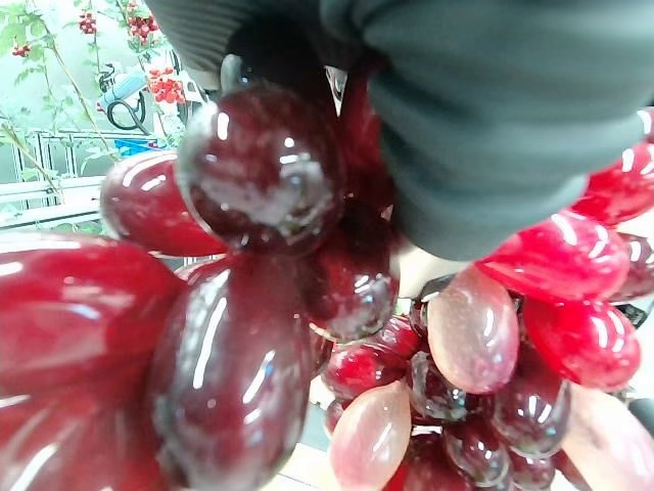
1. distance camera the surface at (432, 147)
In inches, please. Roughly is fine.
2 inches from the camera.
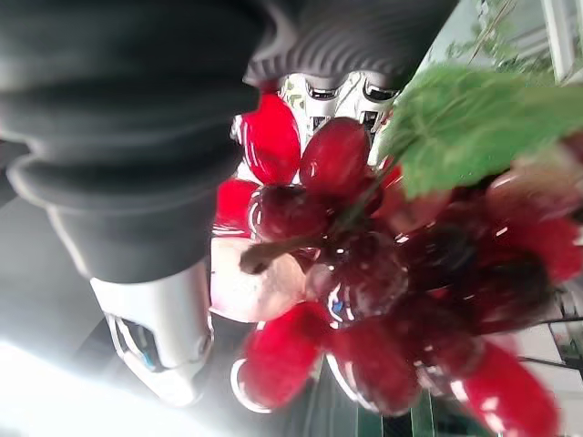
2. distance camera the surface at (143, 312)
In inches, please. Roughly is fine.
3 inches from the camera.
